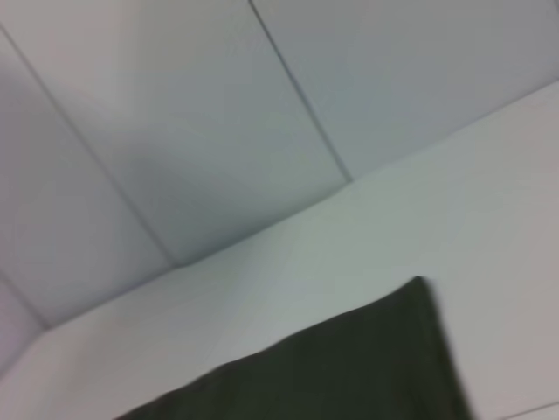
pixel column 58, row 231 z distance from camera: 105.3 cm.
farther item, the shirt located at column 350, row 367 vs pixel column 325, row 300: Pixel column 325, row 300.
farther item, pixel column 329, row 185 vs pixel column 20, row 226: Pixel column 20, row 226.
pixel column 281, row 402 z distance from camera: 49.6 cm.
